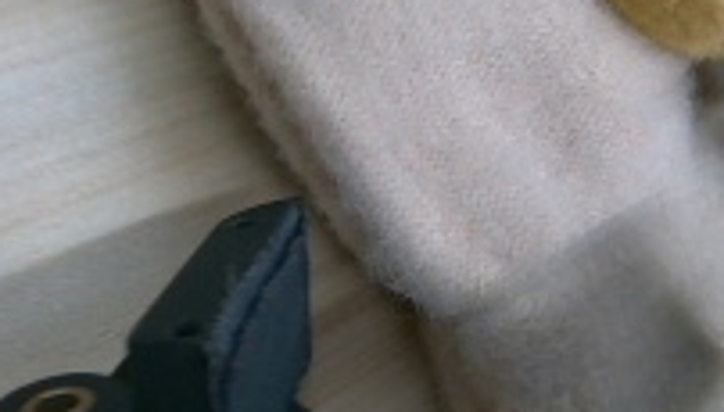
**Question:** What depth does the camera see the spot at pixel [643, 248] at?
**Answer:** 11.3 cm

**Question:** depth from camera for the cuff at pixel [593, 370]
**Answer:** 10.9 cm

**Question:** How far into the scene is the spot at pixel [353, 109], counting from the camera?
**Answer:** 10.3 cm

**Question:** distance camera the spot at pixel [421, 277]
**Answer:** 10.4 cm

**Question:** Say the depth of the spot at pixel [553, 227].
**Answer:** 10.8 cm

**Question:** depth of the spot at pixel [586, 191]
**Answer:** 11.0 cm

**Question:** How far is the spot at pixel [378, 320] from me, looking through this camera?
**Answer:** 12.4 cm

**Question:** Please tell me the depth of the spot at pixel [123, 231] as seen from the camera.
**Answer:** 11.2 cm

